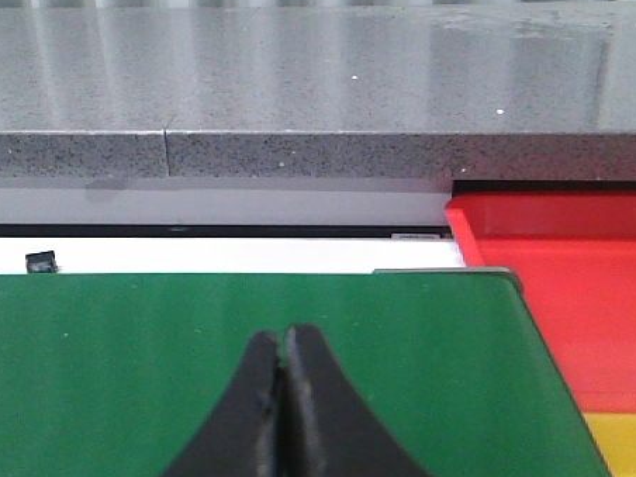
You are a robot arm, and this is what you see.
**Question:** For the red tray seen at (x=622, y=296) and point (x=179, y=287), whose distance to the camera is larger?
**Answer:** the red tray seen at (x=622, y=296)

**Question:** For point (x=286, y=123) and point (x=473, y=441), whose distance to the camera is larger?
**Answer:** point (x=286, y=123)

**Question:** What distance separates point (x=587, y=273) from the camera?
**Answer:** around 514 mm

